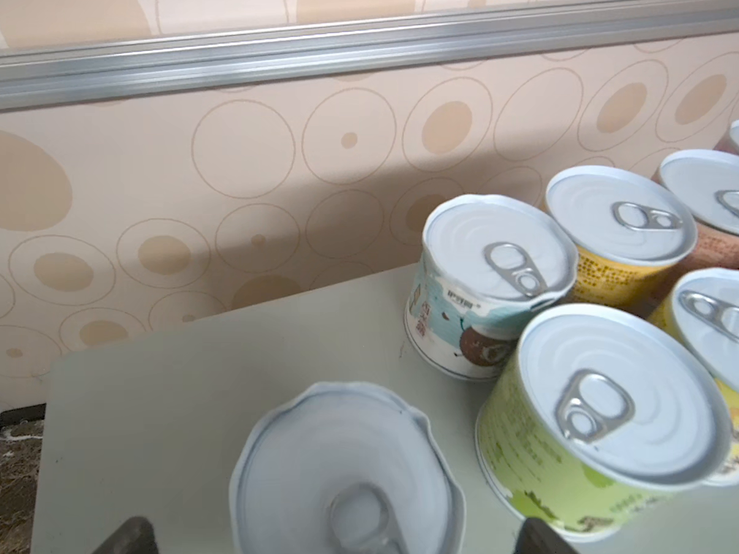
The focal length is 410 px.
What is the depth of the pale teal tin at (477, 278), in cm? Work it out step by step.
Real span: about 9.4 cm
Edge pixels: (418, 350), (535, 209)
Span in the image = sqrt((535 - 418)^2 + (350 - 209)^2) = 183 px
Depth = focal length * real span / span in the image = 410 * 9.4 / 183 = 21.1 cm
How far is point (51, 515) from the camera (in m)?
0.183
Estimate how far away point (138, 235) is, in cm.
46.2
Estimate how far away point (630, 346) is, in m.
0.170
